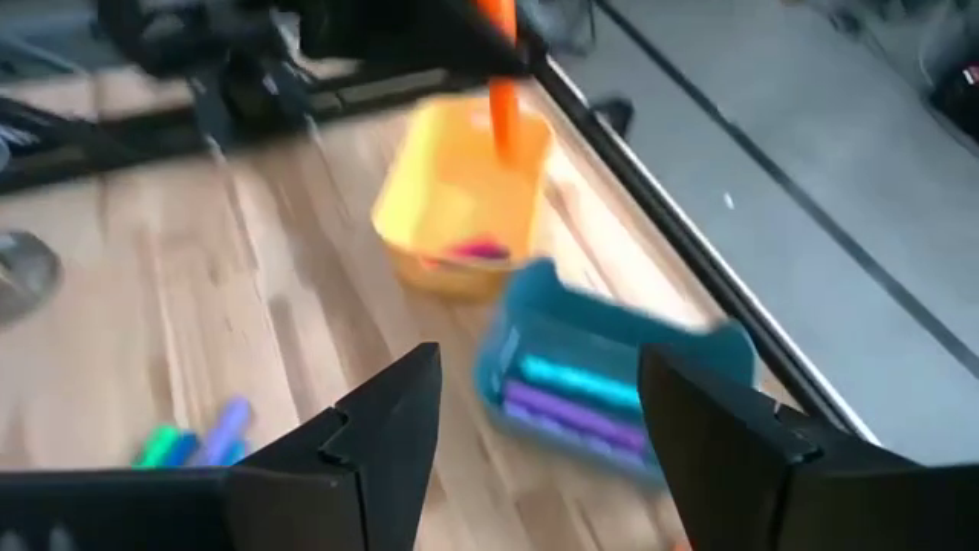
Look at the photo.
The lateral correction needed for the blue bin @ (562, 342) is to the right.
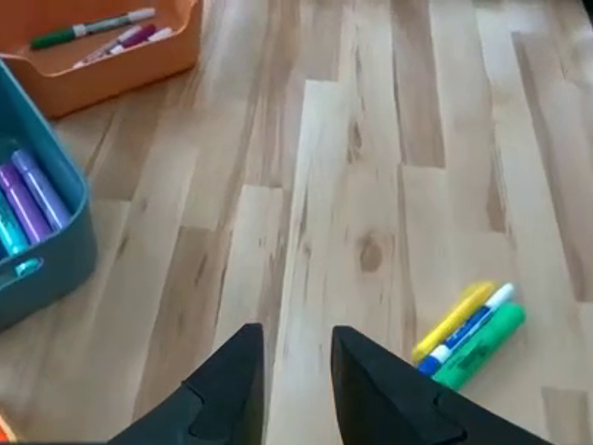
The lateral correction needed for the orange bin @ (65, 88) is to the left.
